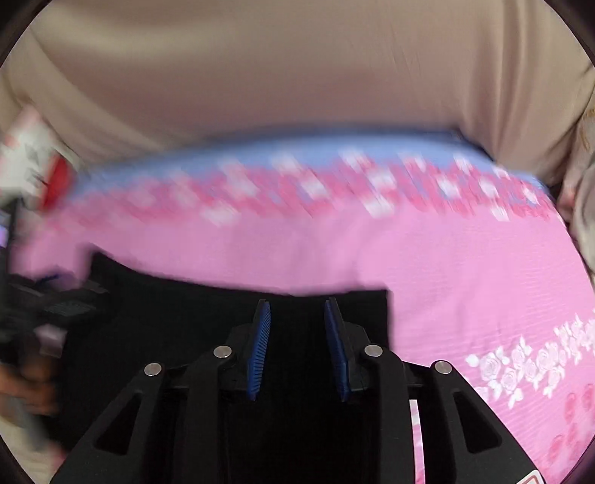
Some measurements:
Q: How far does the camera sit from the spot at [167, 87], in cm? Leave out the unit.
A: 25.0
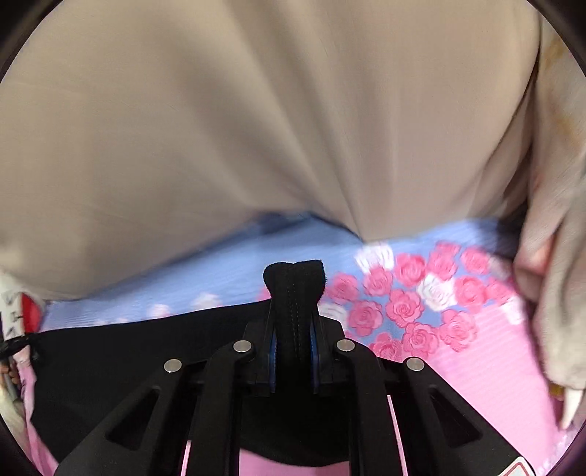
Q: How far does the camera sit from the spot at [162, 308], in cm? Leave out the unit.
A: 24.5
